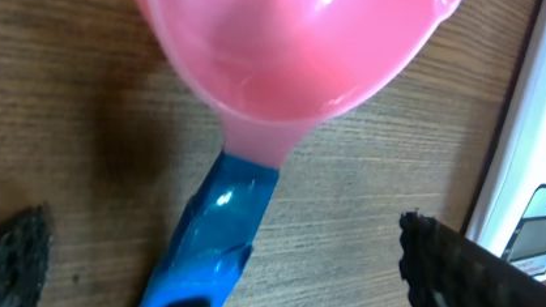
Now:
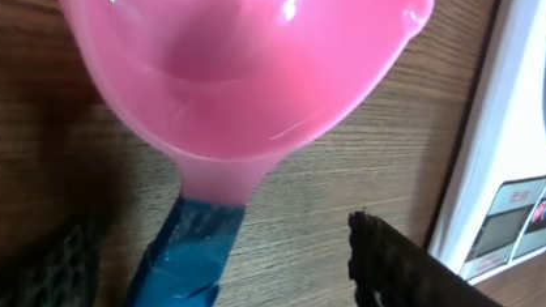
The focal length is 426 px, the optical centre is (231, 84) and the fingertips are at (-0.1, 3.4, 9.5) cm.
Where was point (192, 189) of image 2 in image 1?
[234, 146]
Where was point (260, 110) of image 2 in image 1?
[298, 81]
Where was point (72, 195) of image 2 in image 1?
[122, 153]
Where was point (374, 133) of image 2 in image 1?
[406, 126]
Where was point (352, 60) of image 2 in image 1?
[383, 41]
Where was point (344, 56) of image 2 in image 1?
[375, 38]
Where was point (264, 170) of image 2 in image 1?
[299, 137]
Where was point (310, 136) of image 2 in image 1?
[342, 108]
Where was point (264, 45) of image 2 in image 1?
[302, 25]
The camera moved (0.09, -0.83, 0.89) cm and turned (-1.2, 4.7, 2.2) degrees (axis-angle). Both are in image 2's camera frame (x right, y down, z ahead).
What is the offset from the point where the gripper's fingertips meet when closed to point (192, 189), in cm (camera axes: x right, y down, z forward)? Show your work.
In image 1: (234, 146)
Lens distortion: small
Without the rotation = (234, 146) rotated by (1.2, -4.7, -2.2) degrees = (201, 138)
Parallax in y = 138 - 189 = -51 px
Pixels from centre = 138 - 84 = 54 px
Depth = (focal length * move down - pixels from centre * move ahead) / parallax = (426 * (-0.83) - 54 * 0.89) / (-51) = (-353.58 - 48.06) / (-51) = -401.64 / (-51) = 7.9 cm
Right of the camera = (x - centre x) * depth / focal length = (192 - 231) * 7.9 / 426 = -0.7 cm
Down from the camera = (y - centre y) * depth / focal length = (189 - 84) * 7.9 / 426 = 1.9 cm
From the fingertips = (right, down, depth) - fingertips = (-0.7, 1.9, 7.9) - (-0.1, 3.4, 9.5) = (-0.6, -1.5, -1.6) cm
Between the fingers? no
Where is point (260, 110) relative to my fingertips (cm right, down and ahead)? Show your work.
In image 1: (298, 81)
Lens distortion: small
Without the rotation = (298, 81) rotated by (1.2, -4.7, -2.2) degrees = (262, 70)
Parallax in y = 70 - 110 = -40 px
Pixels from centre = 70 - 84 = -14 px
Depth = (focal length * move down - pixels from centre * move ahead) / parallax = (426 * (-0.83) - (-14) * 0.89) / (-40) = (-353.58 - (-12.46)) / (-40) = -341.12 / (-40) = 8.5 cm
Right of the camera = (x - centre x) * depth / focal length = (260 - 231) * 8.5 / 426 = 0.6 cm
Down from the camera = (y - centre y) * depth / focal length = (110 - 84) * 8.5 / 426 = 0.5 cm
From the fingertips = (right, down, depth) - fingertips = (0.6, 0.5, 8.5) - (-0.1, 3.4, 9.5) = (0.7, -2.9, -1.0) cm
Between the fingers? no
